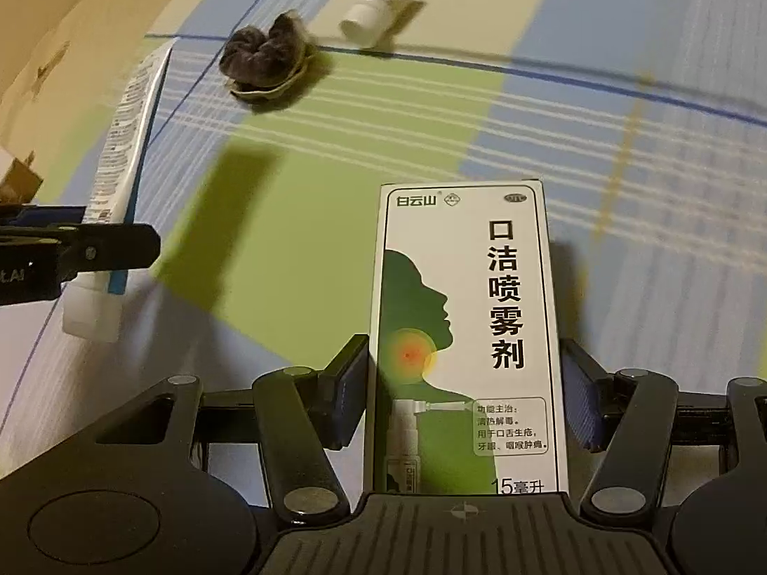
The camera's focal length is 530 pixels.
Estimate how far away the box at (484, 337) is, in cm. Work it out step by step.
Actual size ≈ 4.8 cm
Opposite edges: (371, 340), (557, 336)
Size in the image = √((557 - 371)² + (340 - 336)²) = 186 px
Depth = focal length × actual size / size in the image = 530 × 4.8 / 186 = 13.7 cm
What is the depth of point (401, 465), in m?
0.12
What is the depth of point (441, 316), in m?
0.14
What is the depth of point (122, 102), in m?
0.21
